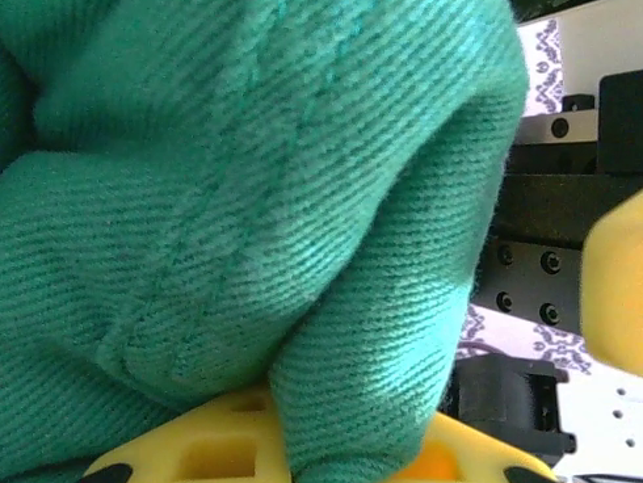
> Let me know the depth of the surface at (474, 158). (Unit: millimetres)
63 millimetres.
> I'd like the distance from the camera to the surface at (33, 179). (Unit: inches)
2.7 inches.
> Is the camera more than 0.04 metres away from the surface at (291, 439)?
Yes.
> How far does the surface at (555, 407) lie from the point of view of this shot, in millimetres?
364 millimetres.
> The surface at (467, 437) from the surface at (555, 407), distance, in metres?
0.336 metres.
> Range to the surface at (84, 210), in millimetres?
65 millimetres.
